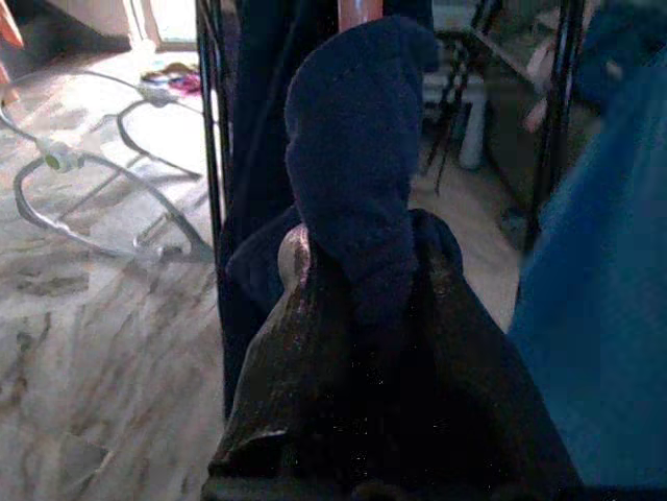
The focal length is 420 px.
- distance from camera to point (x=608, y=54)?
- Around 0.862 m.
- distance from camera to point (x=206, y=112)?
- Around 0.632 m.
- distance from camera to point (x=91, y=216)?
- Around 1.223 m.
